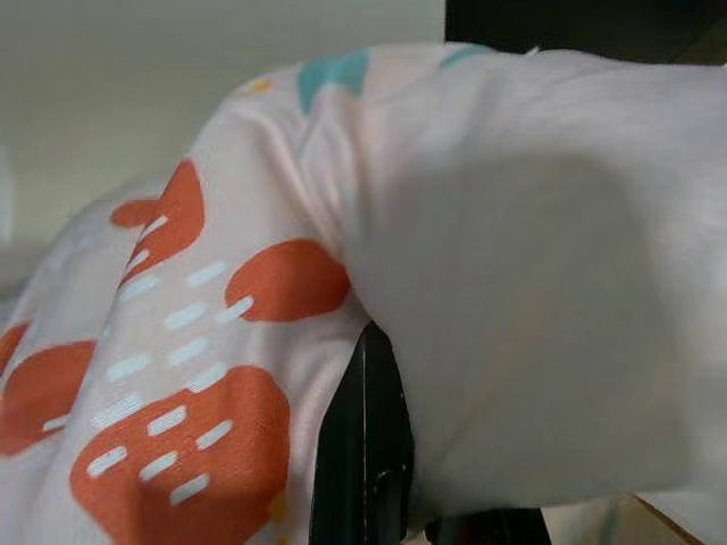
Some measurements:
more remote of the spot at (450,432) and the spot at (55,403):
the spot at (55,403)
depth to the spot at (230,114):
5.8 in
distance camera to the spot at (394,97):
5.0 in
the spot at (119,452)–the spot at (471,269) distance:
2.8 in
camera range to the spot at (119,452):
3.3 in
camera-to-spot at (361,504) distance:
2.6 in
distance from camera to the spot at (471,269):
3.2 in
